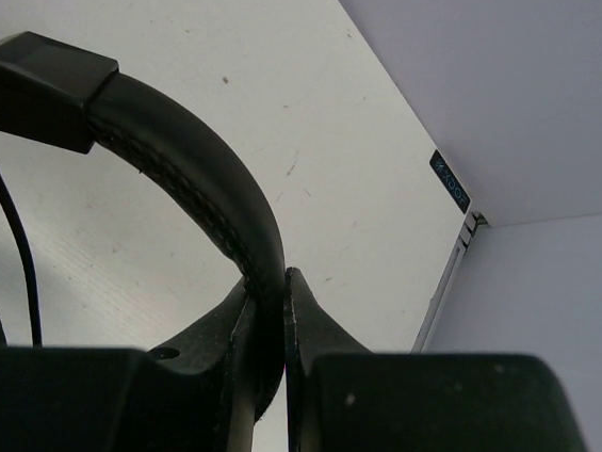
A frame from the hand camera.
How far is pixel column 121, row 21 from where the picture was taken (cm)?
35.7 cm
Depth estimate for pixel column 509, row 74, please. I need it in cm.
50.2 cm
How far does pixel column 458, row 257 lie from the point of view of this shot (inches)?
25.9 in
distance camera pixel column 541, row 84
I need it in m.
0.493 m
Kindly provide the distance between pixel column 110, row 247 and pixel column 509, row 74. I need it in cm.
48.1 cm
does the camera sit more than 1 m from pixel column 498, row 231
no
